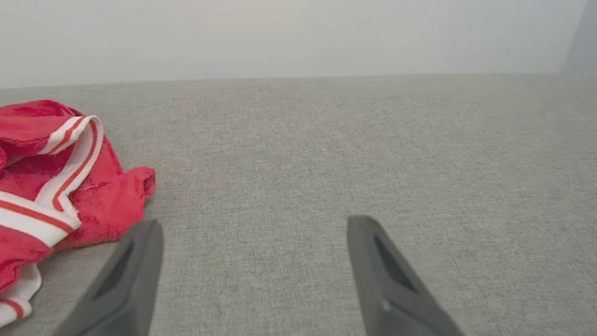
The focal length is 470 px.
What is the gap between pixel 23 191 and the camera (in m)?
0.25

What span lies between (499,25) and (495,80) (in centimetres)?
32.6

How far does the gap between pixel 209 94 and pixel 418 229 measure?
0.746 ft

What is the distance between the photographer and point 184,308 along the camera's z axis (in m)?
0.22

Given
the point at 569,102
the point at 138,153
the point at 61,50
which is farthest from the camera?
the point at 61,50

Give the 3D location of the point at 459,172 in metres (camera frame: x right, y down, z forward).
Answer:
(0.104, 0.003, 0.314)

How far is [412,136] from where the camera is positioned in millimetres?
349

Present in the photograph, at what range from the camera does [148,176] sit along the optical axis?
266 mm

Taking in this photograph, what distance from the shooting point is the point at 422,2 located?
2.201 feet

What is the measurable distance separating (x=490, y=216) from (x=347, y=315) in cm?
11.4

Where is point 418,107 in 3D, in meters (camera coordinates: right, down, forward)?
(0.098, -0.050, 0.392)

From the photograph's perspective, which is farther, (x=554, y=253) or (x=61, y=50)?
(x=61, y=50)

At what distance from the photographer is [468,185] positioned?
0.998ft

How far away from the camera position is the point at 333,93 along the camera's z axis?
424 mm

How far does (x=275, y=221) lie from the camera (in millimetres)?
268

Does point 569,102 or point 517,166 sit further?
point 569,102

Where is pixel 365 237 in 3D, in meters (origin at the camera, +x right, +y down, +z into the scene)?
(0.013, 0.014, 0.095)

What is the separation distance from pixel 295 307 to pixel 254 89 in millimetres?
246

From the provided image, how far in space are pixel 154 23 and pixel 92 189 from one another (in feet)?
1.34

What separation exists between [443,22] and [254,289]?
1.925 ft

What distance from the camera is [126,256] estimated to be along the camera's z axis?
0.299 feet

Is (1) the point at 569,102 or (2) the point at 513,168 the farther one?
(1) the point at 569,102

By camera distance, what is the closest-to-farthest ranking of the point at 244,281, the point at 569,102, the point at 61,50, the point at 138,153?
1. the point at 244,281
2. the point at 138,153
3. the point at 569,102
4. the point at 61,50
